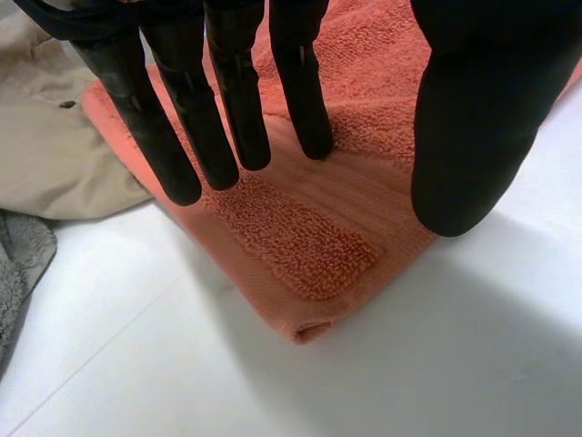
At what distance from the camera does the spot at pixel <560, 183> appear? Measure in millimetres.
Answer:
128 mm
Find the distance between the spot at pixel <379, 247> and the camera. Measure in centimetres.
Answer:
13.3 cm
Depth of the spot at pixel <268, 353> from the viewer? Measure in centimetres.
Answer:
13.2 cm
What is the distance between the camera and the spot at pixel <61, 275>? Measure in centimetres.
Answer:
21.5 cm
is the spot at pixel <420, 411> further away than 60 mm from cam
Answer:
Yes
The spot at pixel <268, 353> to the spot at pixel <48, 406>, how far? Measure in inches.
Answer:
4.1 in
